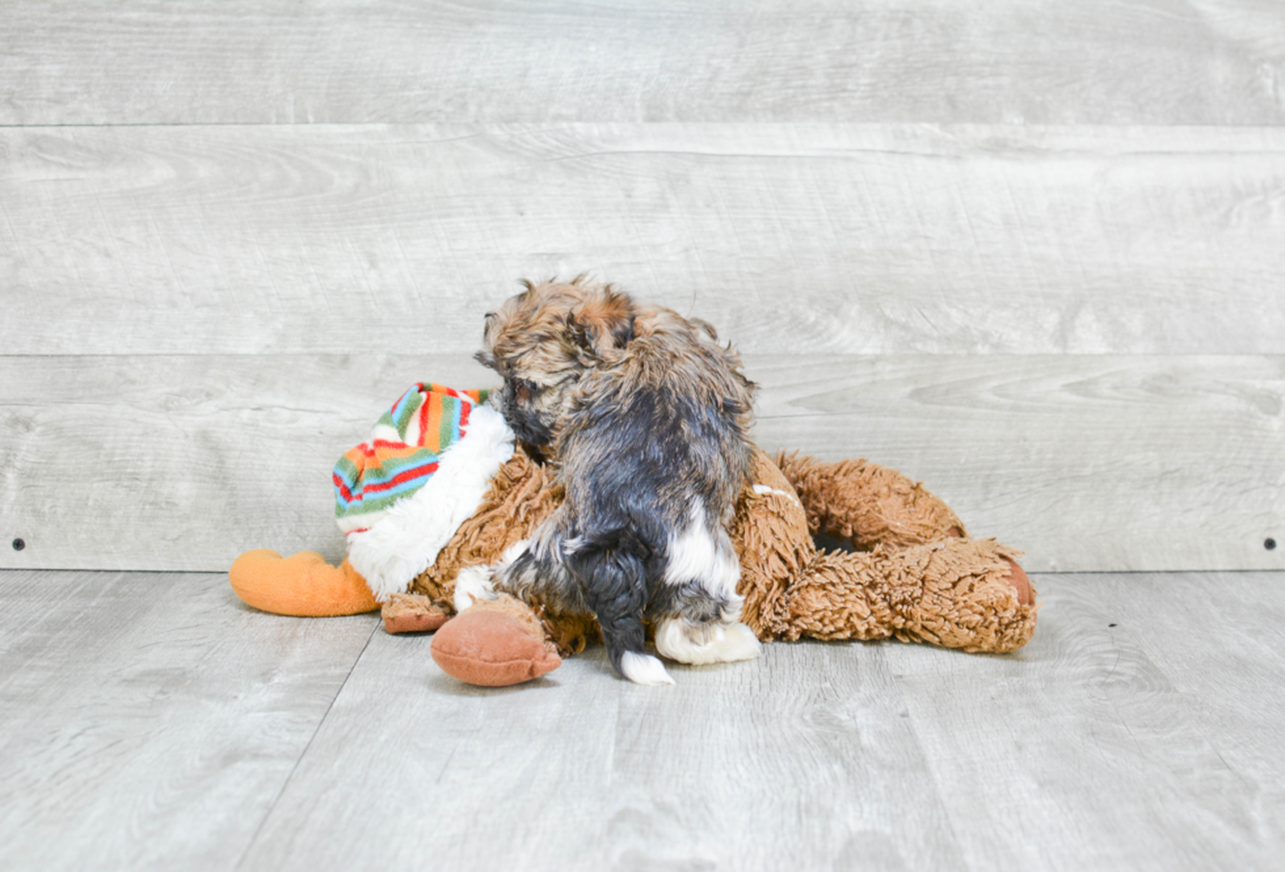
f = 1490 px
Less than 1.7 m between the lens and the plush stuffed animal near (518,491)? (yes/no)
yes
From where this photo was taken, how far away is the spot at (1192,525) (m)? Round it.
1.02 m
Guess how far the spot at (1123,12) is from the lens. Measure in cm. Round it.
97 cm
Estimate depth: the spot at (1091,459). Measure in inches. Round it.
40 in
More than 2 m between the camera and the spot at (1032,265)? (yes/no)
no
